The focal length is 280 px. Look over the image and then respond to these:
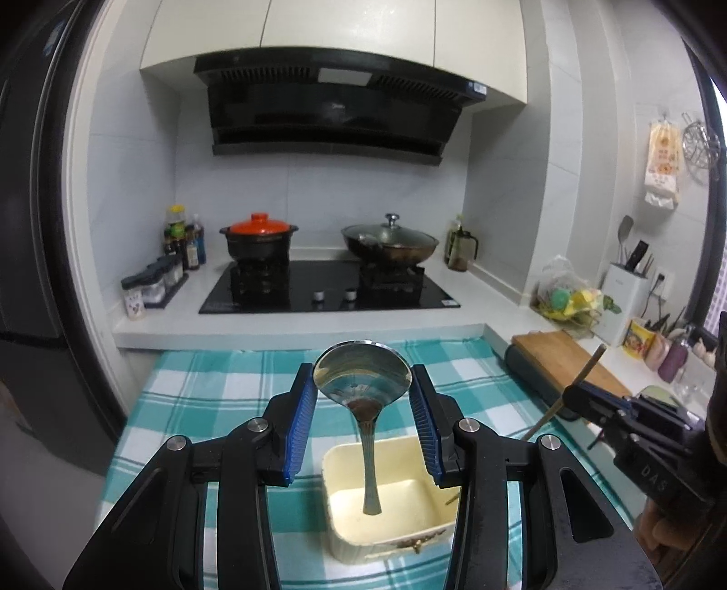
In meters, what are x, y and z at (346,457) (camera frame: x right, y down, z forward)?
(-0.018, 0.188, 0.298)

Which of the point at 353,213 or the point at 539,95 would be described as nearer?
the point at 539,95

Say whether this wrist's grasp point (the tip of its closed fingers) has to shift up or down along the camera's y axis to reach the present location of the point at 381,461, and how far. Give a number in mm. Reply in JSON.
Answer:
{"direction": "down", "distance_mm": 171}

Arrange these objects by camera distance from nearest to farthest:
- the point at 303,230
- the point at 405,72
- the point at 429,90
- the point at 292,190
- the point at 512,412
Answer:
the point at 512,412 → the point at 405,72 → the point at 429,90 → the point at 292,190 → the point at 303,230

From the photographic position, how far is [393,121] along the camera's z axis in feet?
2.758

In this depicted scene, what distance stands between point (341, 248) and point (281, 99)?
655 mm

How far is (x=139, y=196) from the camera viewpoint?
62.2cm

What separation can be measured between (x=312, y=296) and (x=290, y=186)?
509 mm

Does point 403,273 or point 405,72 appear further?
point 403,273

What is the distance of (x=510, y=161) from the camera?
841 millimetres

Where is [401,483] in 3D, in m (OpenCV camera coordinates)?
(0.061, 0.275, 0.353)

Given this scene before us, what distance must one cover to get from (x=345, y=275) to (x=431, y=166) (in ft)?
2.035

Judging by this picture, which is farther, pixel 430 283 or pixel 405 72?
pixel 430 283

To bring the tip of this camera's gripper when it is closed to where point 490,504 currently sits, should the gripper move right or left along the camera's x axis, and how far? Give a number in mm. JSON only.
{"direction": "right", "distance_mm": 30}

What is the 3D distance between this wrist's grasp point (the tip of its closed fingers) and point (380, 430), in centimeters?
38.6

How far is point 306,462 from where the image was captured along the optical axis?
38.4 cm

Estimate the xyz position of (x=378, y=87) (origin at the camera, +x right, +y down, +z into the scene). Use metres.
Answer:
(0.058, -0.701, 0.729)

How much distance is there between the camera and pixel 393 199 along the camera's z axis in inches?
44.34

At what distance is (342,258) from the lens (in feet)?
3.792

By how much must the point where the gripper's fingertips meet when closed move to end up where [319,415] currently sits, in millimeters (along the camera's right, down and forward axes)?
(-76, 177, 349)

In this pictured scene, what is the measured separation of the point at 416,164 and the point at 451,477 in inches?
47.67

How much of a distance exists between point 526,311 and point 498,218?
37.9 cm

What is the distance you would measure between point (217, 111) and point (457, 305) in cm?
100.5

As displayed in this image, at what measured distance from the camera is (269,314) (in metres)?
0.691

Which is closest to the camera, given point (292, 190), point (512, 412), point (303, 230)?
point (512, 412)

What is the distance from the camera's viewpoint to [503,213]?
930 millimetres

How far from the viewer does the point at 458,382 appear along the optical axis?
1.928 feet
